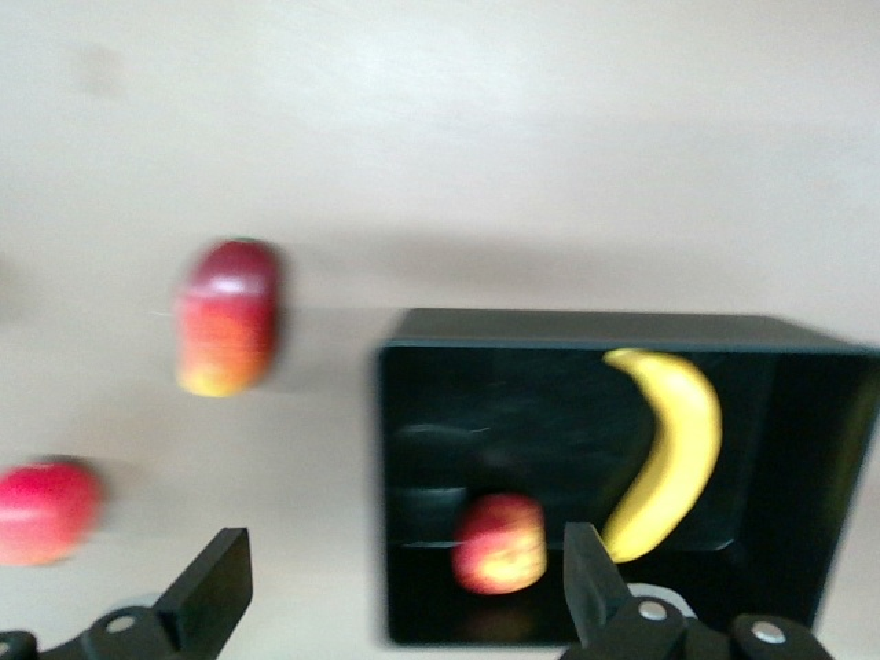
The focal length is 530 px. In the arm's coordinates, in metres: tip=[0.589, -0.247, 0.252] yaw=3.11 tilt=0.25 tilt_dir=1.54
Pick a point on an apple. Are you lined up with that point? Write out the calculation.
Apple: at (498, 543)
Going straight down, the gripper lands at: (429, 310)
Error right in the image ≈ 0.049 m
Error up in the image ≈ -0.174 m
Image right, in the arm's axes = (cos(yaw), sin(yaw)) = (cos(3.11), sin(3.11)) = (-1.000, 0.032)
Image up, in the arm's axes = (-sin(yaw), cos(yaw)) = (-0.032, -1.000)
Move = error right * image right + error up * image up = 0.049 * (-1.000, 0.032) + (-0.174) * (-0.032, -1.000) = (-0.043, 0.176) m
Goal = tip + move = (0.589, -0.247) + (-0.043, 0.176) = (0.546, -0.071) m
Length of the move = sqrt((-0.043)^2 + 0.176^2) = 0.181 m
Lined up (within 0.02 m)? 0.181 >= 0.02, so no
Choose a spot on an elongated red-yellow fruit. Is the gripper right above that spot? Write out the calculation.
Elongated red-yellow fruit: at (226, 318)
Going straight down, the gripper lands at: (429, 310)
Error right in the image ≈ -0.135 m
Error up in the image ≈ 0.009 m
Image right, in the arm's axes = (cos(yaw), sin(yaw)) = (cos(3.11), sin(3.11)) = (-1.000, 0.032)
Image up, in the arm's axes = (-sin(yaw), cos(yaw)) = (-0.032, -1.000)
Move = error right * image right + error up * image up = -0.135 * (-1.000, 0.032) + 0.009 * (-0.032, -1.000) = (0.135, -0.013) m
Goal = tip + move = (0.589, -0.247) + (0.135, -0.013) = (0.724, -0.260) m
Length of the move = sqrt(0.135^2 + (-0.013)^2) = 0.136 m
Lined up (within 0.02 m)? 0.136 >= 0.02, so no
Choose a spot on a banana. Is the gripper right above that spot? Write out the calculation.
Banana: at (668, 454)
Going straight down, the gripper lands at: (429, 310)
Error right in the image ≈ 0.177 m
Error up in the image ≈ -0.106 m
Image right, in the arm's axes = (cos(yaw), sin(yaw)) = (cos(3.11), sin(3.11)) = (-1.000, 0.032)
Image up, in the arm's axes = (-sin(yaw), cos(yaw)) = (-0.032, -1.000)
Move = error right * image right + error up * image up = 0.177 * (-1.000, 0.032) + (-0.106) * (-0.032, -1.000) = (-0.174, 0.112) m
Goal = tip + move = (0.589, -0.247) + (-0.174, 0.112) = (0.415, -0.135) m
Length of the move = sqrt((-0.174)^2 + 0.112^2) = 0.207 m
Lined up (within 0.02 m)? 0.207 >= 0.02, so no
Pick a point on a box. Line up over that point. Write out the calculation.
Box: at (578, 327)
Going straight down, the gripper lands at: (429, 310)
Error right in the image ≈ 0.102 m
Error up in the image ≈ -0.004 m
Image right, in the arm's axes = (cos(yaw), sin(yaw)) = (cos(3.11), sin(3.11)) = (-1.000, 0.032)
Image up, in the arm's axes = (-sin(yaw), cos(yaw)) = (-0.032, -1.000)
Move = error right * image right + error up * image up = 0.102 * (-1.000, 0.032) + (-0.004) * (-0.032, -1.000) = (-0.102, 0.007) m
Goal = tip + move = (0.589, -0.247) + (-0.102, 0.007) = (0.487, -0.240) m
Length of the move = sqrt((-0.102)^2 + 0.007^2) = 0.102 m
Lined up to begin with (within 0.02 m)? 0.102 >= 0.02, so no
